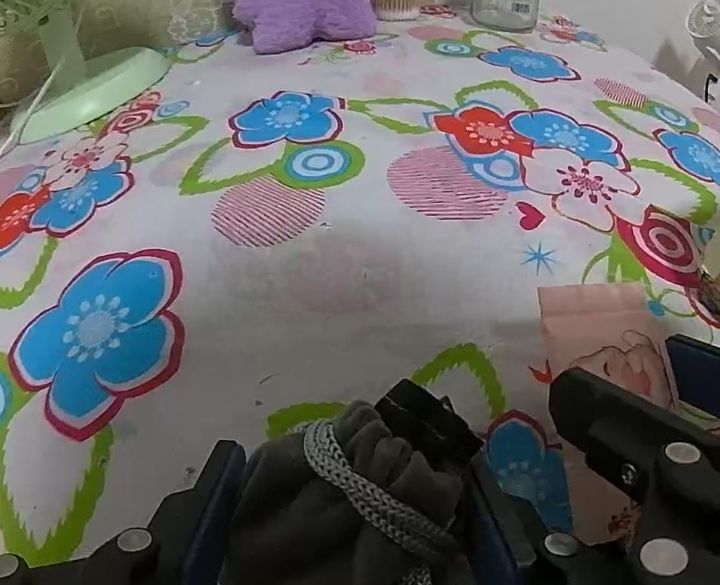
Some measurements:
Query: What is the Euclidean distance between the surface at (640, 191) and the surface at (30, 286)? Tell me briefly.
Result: The distance is about 323 mm.
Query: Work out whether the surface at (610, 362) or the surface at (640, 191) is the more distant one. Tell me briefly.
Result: The farther one is the surface at (640, 191).
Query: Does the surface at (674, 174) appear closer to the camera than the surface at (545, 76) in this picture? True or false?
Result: true
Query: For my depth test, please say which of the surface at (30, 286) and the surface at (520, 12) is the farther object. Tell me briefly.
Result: It would be the surface at (520, 12).
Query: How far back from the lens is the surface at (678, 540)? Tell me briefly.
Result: The depth is 48 mm.
